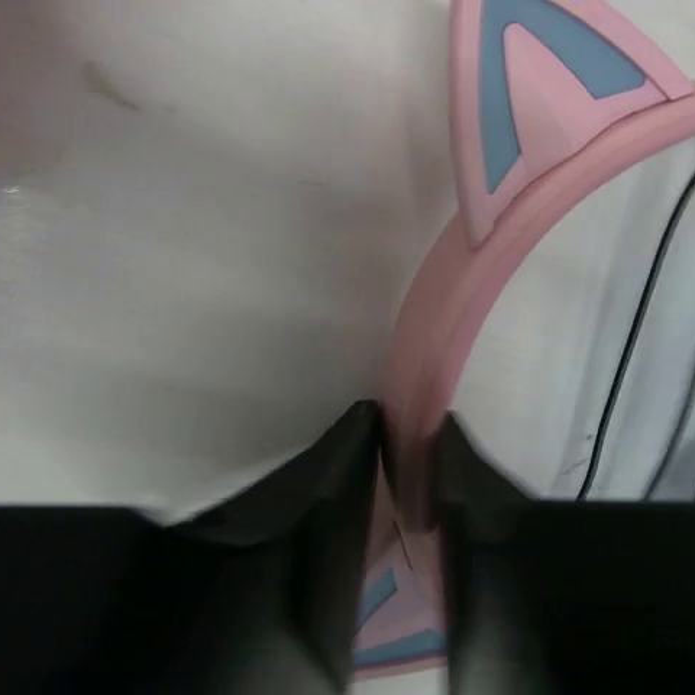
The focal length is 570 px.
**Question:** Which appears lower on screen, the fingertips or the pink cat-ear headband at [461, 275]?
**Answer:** The fingertips are lower in the 2D image.

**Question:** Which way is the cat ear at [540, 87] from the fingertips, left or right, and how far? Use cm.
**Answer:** Should be 2.7 centimetres to the right.

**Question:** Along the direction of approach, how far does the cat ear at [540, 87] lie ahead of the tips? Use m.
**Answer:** Looks like 0.019 metres.

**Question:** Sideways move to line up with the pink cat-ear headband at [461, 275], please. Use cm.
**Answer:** It's 1.3 centimetres to the right.

